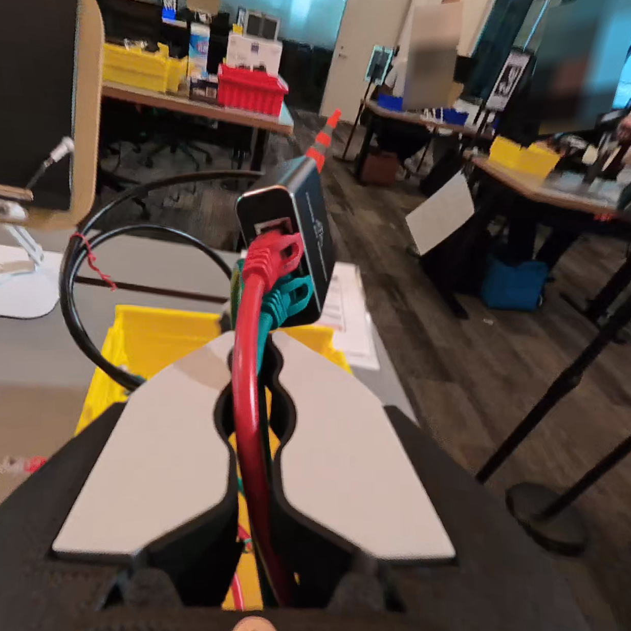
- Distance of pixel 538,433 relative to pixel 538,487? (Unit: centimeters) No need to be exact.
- ~35 centimeters
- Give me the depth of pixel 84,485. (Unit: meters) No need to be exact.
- ~0.07 meters
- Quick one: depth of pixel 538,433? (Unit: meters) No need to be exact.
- ~1.75 meters
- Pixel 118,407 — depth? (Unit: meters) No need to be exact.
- ~0.09 meters
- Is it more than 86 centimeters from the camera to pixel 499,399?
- Yes
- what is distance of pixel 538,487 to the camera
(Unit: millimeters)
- ~1454 millimeters
